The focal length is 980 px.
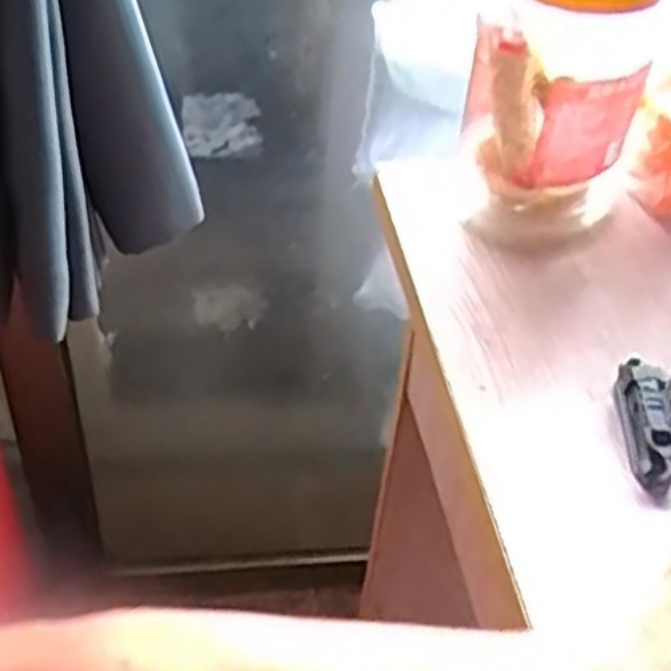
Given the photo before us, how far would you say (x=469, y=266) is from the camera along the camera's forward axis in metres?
0.588

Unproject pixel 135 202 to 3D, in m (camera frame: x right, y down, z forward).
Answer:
(-0.140, -0.093, 0.682)

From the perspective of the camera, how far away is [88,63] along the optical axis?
22.29 inches

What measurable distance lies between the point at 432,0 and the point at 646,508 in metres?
0.714

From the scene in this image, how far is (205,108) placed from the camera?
3.836 feet

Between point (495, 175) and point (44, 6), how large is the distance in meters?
0.272

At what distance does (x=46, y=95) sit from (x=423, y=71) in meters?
0.609

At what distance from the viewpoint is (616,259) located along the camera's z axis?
0.596m

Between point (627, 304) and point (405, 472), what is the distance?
12.87 inches

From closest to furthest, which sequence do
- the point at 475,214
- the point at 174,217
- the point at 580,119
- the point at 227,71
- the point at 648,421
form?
the point at 648,421 → the point at 580,119 → the point at 475,214 → the point at 174,217 → the point at 227,71

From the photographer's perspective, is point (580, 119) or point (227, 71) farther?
point (227, 71)

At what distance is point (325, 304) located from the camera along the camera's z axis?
3.322ft

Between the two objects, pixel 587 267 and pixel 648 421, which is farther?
pixel 587 267

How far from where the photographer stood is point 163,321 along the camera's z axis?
4.392ft

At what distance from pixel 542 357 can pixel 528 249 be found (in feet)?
0.275

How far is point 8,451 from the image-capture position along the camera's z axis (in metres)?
1.351

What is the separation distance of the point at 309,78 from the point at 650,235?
497mm

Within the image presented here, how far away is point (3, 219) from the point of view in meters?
0.633

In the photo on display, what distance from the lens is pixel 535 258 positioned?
0.594 metres

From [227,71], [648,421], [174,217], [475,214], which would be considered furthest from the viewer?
[227,71]

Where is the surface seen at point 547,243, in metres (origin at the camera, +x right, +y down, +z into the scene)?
(0.126, -0.054, 0.599)

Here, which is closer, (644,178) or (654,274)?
(654,274)

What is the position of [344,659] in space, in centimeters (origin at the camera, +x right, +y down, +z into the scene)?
(0.3, 11.6, 34.8)
